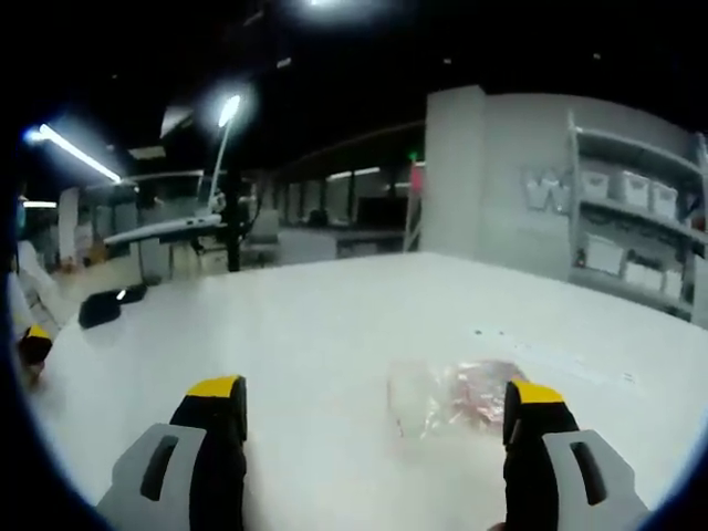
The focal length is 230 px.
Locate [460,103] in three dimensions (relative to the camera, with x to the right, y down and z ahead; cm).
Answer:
(114.8, -216.8, 225.1)

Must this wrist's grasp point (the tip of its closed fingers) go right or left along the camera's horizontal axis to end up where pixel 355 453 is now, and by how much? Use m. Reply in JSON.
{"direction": "left", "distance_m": 0.021}

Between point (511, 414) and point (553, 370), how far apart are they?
198 mm

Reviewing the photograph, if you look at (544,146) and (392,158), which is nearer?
(544,146)

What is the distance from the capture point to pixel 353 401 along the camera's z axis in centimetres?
16.7

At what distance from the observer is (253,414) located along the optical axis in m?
0.135

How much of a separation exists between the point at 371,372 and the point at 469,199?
274.6 centimetres

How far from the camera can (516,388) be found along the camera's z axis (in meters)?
0.082

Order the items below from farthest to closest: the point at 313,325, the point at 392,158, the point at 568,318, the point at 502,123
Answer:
the point at 392,158 → the point at 502,123 → the point at 568,318 → the point at 313,325

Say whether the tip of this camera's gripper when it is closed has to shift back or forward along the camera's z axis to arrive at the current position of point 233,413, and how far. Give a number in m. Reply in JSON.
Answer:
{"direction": "back", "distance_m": 0.063}

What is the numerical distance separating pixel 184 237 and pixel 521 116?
10.961 feet

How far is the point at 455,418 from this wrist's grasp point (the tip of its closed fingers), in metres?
0.080

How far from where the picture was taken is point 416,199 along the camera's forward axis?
285.3 cm

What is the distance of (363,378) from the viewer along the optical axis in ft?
0.642

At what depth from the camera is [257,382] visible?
6.75 inches

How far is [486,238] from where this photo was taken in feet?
8.482

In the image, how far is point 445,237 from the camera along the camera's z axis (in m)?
2.744

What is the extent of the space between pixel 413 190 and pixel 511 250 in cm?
144.2

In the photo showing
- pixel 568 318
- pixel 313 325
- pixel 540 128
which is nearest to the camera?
pixel 313 325

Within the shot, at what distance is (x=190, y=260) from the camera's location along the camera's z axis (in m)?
0.639

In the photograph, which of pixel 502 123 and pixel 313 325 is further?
pixel 502 123

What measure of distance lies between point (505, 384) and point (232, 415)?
18.7 cm

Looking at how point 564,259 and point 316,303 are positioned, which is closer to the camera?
point 316,303

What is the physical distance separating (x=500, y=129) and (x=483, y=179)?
0.753 metres

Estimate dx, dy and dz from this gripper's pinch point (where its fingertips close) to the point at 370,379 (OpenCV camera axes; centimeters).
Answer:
(-1.2, 4.1, 6.7)

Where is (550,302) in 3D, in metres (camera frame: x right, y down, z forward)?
(0.420, 0.069, 0.427)

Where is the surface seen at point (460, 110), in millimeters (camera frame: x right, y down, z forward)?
(1138, -2064, 2277)
